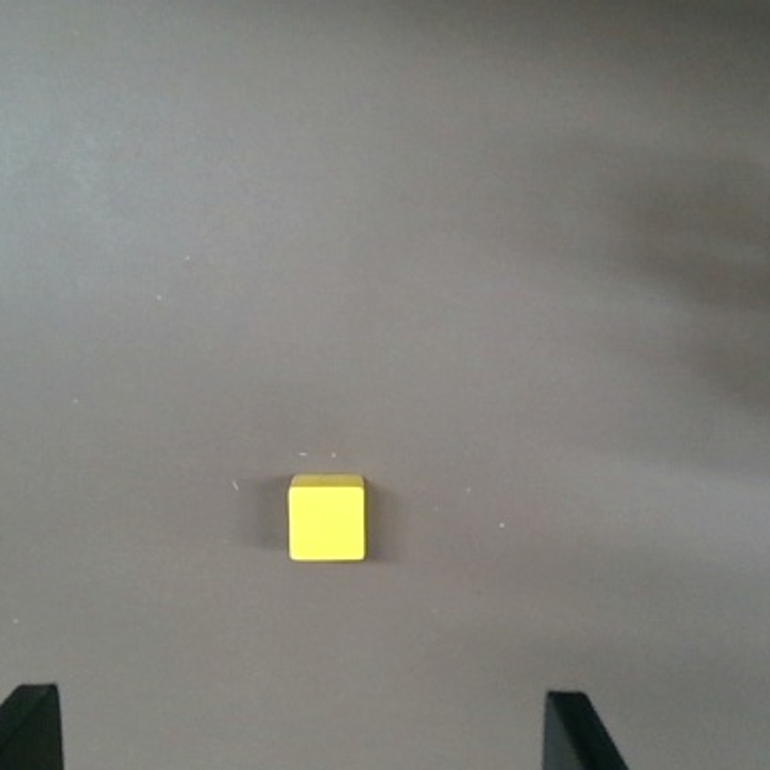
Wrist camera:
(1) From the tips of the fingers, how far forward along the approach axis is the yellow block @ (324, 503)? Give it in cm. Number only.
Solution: 37.5
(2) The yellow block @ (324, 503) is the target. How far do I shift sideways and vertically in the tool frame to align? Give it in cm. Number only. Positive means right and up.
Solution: (-1.2, -4.4)
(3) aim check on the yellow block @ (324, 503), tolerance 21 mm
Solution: No
